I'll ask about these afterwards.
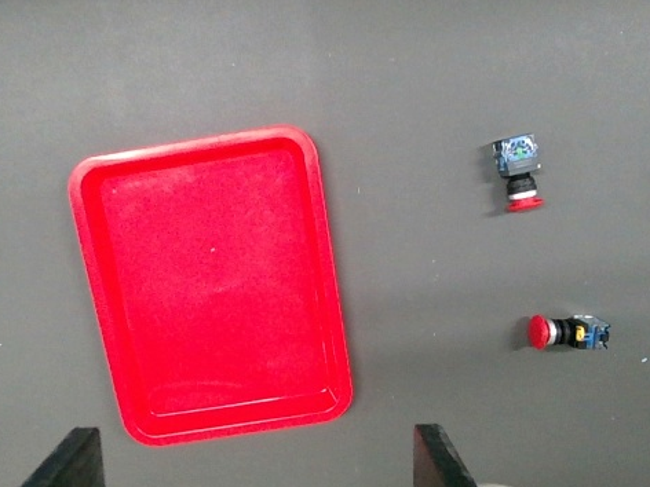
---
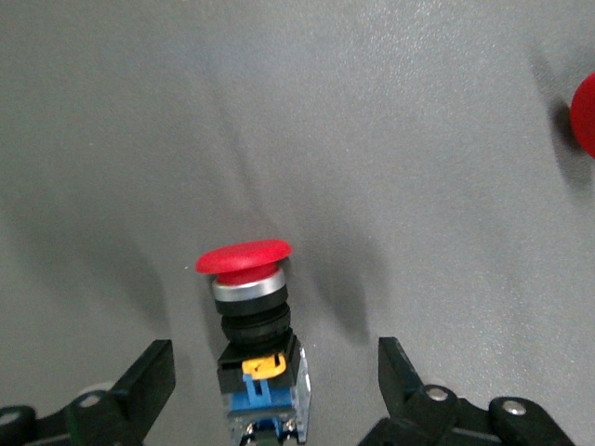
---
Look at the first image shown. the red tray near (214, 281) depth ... 24 inches
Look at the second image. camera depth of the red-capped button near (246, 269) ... 5 inches
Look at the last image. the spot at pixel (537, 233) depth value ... 6 inches
